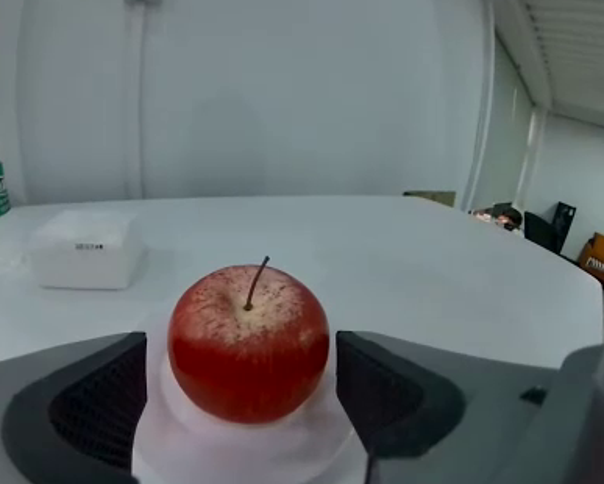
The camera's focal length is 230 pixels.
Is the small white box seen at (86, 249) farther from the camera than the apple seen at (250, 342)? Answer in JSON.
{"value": true}
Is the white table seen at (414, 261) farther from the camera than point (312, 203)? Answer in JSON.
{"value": false}
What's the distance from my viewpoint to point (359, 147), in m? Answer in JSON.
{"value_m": 0.799}
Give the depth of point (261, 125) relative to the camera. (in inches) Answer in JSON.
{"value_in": 22.5}
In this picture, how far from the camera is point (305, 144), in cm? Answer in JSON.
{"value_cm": 67.0}
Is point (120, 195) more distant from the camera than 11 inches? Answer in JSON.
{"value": true}
